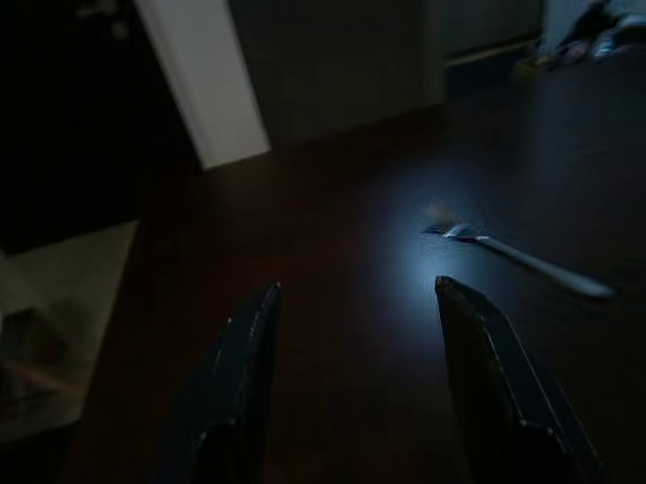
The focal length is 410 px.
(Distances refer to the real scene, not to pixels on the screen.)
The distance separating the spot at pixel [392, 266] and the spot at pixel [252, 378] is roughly 29.6 cm.
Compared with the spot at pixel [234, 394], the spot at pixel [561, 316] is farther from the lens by 20.5 cm.
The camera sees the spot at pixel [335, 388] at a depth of 27.7 cm.
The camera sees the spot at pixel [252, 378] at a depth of 7.5 cm.
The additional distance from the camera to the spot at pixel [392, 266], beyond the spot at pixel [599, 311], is 9.2 cm.
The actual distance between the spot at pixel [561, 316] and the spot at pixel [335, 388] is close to 15.9 cm.
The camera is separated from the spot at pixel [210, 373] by 7.4 cm.
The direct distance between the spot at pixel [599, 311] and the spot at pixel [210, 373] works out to 28.2 cm.
